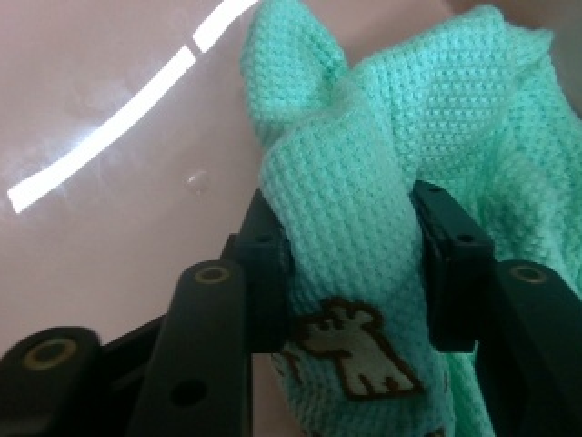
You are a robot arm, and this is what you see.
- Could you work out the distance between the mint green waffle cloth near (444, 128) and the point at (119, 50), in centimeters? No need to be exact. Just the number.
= 10
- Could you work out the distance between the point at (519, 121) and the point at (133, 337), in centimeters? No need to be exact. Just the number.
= 13
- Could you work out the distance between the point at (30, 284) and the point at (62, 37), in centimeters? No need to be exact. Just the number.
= 8
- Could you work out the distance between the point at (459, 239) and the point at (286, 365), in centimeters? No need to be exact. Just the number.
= 5
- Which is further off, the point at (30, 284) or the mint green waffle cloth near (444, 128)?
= point at (30, 284)
